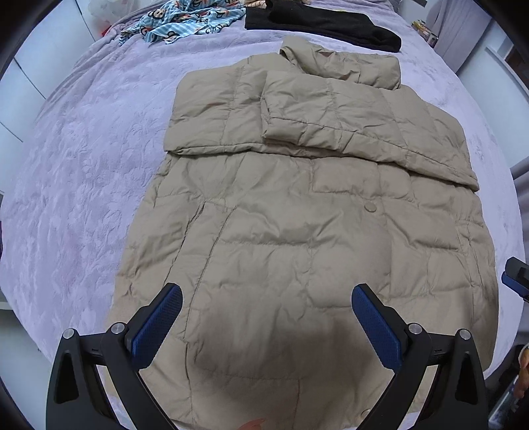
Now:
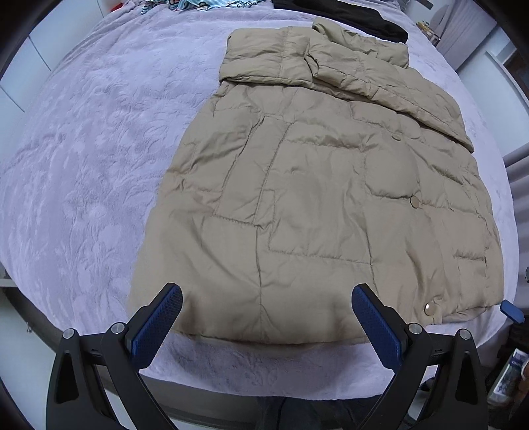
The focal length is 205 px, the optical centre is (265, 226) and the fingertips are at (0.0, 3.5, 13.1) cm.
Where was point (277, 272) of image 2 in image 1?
[202, 384]
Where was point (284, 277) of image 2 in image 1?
[208, 387]
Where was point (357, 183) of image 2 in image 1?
[297, 293]
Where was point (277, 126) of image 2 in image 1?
[214, 219]
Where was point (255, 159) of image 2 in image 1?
[186, 269]
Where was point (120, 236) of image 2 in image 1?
[95, 321]
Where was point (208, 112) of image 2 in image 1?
[149, 200]
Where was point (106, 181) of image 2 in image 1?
[80, 265]
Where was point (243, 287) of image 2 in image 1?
[177, 389]
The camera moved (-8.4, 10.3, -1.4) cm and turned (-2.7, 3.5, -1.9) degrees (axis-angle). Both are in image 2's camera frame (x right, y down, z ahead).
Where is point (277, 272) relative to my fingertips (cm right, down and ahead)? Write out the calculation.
Same point in image 1: (202, 384)
Lens distortion: too large to triangulate
Estimated depth ≈ 16.3 cm
Right of the camera = (x - centre x) * depth / focal length = (277 - 265) * 16.3 / 205 = 1.0 cm
Down from the camera = (y - centre y) * depth / focal length = (272 - 226) * 16.3 / 205 = 3.7 cm
From the fingertips = (right, down, depth) - fingertips = (1.0, 3.7, 16.3) - (0.0, 3.5, 13.1) = (1.0, 0.2, 3.2) cm
Between the fingers? no
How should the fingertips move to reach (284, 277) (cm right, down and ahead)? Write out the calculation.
Same point in image 1: (208, 387)
Lens distortion: too large to triangulate
Estimated depth ≈ 16.1 cm
Right of the camera = (x - centre x) * depth / focal length = (284 - 265) * 16.1 / 205 = 1.5 cm
Down from the camera = (y - centre y) * depth / focal length = (277 - 226) * 16.1 / 205 = 4.0 cm
From the fingertips = (right, down, depth) - fingertips = (1.5, 4.0, 16.1) - (0.0, 3.5, 13.1) = (1.5, 0.5, 3.0) cm
Between the fingers? no
